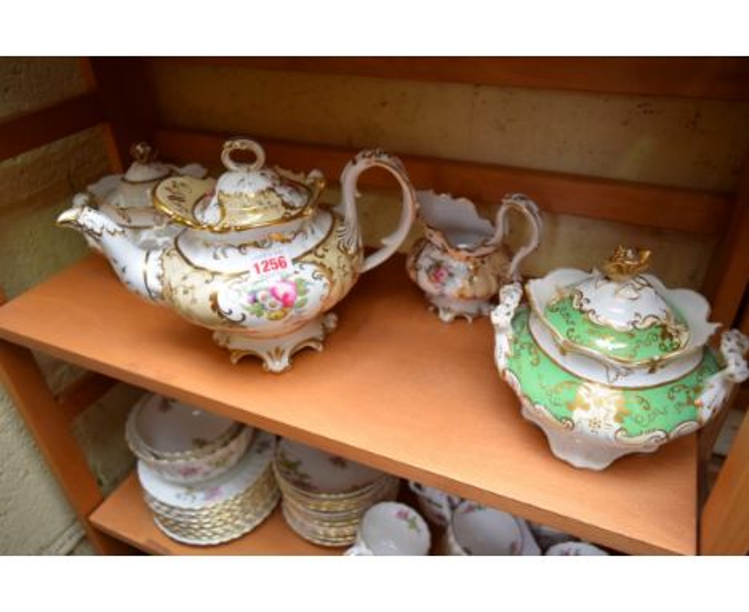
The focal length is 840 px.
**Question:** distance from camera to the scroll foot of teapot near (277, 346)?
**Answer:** Approx. 28.3 in.

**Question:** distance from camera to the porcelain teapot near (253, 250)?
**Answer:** Approx. 26.2 in.

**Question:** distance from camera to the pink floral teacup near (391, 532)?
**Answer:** Approx. 34.8 in.

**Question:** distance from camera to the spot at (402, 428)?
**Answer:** Approx. 26.5 in.

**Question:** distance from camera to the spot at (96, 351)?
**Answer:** Approx. 29.6 in.

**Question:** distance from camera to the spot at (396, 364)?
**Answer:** Approx. 28.7 in.

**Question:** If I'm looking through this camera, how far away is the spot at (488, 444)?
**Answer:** Approx. 25.9 in.

